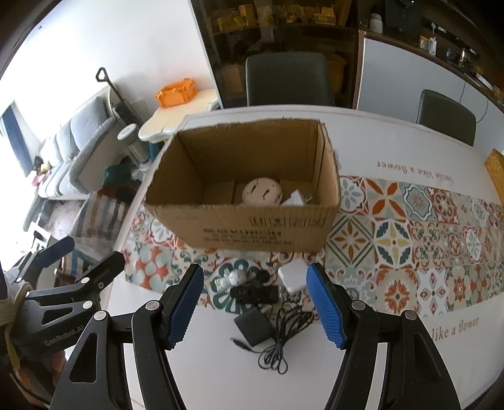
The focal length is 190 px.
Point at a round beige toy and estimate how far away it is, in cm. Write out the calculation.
Pixel: (261, 191)
Endpoints: (243, 191), (282, 191)
Apparent size = 282 - 243 = 39 px
Real size ≈ 6.7 cm
Distance from the camera = focal length * real size / apparent size = 190 * 6.7 / 39 = 32.6 cm
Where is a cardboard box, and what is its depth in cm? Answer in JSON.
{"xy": [203, 171], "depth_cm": 36.1}
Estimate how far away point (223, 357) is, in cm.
24.0
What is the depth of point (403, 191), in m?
0.329
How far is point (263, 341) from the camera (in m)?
0.229
